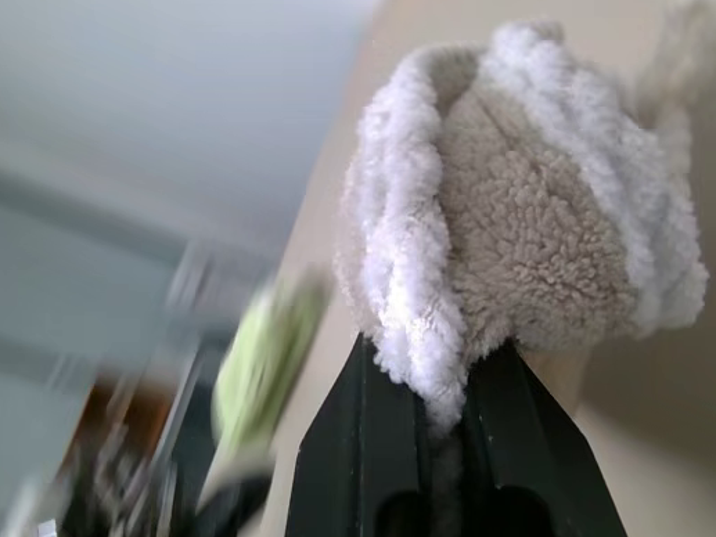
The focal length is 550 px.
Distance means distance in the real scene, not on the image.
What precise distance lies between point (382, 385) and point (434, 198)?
0.085 ft

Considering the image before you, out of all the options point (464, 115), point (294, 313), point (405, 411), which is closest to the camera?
point (405, 411)

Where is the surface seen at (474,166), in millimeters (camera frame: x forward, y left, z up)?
(79, -17, 15)

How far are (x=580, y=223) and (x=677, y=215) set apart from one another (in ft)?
0.053

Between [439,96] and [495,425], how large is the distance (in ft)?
0.181

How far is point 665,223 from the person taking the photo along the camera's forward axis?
0.077 metres

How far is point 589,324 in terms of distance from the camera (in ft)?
0.242

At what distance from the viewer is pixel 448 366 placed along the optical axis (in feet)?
0.211

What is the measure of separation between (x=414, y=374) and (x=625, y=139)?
0.046 m

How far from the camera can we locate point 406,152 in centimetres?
7.9

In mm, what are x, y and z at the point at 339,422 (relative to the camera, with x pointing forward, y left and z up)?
(64, 2, -18)

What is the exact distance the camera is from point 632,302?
7.5 cm

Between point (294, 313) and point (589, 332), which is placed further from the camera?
point (294, 313)

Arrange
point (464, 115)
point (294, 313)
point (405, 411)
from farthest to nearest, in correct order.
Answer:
point (294, 313) → point (464, 115) → point (405, 411)

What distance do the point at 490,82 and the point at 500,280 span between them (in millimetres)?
38

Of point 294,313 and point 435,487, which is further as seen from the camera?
point 294,313

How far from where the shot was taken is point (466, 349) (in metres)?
0.066

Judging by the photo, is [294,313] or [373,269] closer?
[373,269]

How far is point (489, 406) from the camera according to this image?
0.204 feet

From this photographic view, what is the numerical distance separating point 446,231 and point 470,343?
0.015 metres

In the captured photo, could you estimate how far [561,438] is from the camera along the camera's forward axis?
0.062 metres

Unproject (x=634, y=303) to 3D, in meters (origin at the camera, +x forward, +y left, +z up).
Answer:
(0.075, -0.038, -0.005)

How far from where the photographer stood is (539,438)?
0.061 m
